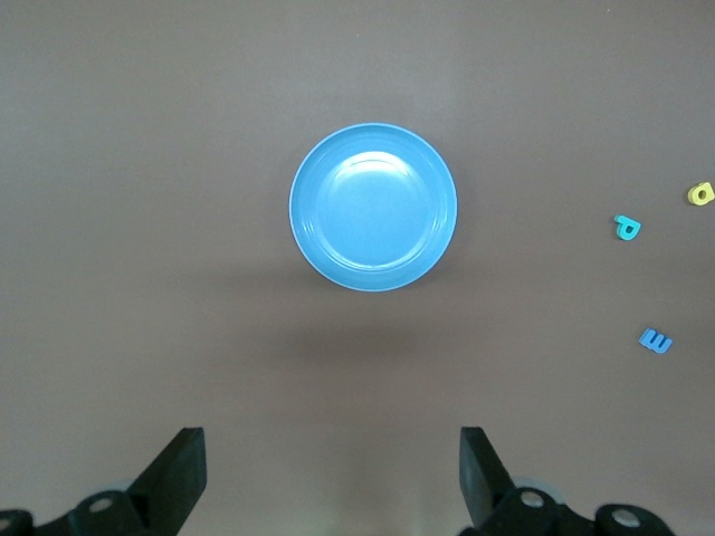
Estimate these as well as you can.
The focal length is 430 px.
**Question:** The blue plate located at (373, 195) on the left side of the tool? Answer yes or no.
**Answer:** no

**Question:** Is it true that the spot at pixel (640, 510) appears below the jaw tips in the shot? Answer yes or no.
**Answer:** yes

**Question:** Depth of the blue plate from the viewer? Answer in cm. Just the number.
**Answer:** 52.3

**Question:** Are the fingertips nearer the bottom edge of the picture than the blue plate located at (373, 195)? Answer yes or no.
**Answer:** yes

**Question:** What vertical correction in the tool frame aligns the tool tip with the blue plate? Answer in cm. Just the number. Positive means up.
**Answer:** +12.3

